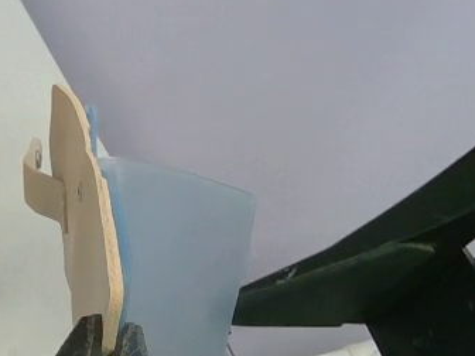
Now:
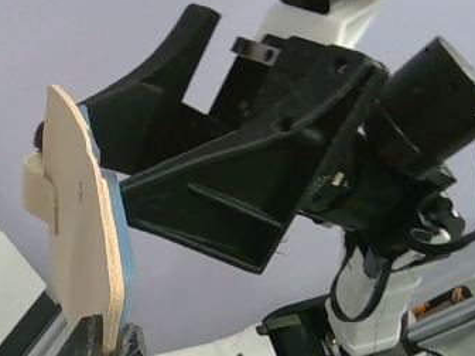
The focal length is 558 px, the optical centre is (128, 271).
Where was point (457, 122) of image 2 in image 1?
moved
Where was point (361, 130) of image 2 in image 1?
out of view
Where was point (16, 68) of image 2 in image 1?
[183, 40]
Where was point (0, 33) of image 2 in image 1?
[174, 1]
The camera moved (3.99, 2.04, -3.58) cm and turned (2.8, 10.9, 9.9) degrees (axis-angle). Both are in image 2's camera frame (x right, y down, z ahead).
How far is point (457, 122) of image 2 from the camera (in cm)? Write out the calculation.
Same point in image 1: it moved, so can't triangulate
Depth ≈ 28.1 cm
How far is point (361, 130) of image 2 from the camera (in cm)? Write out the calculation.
Same point in image 1: out of view, so can't triangulate
Depth ≈ 30.9 cm
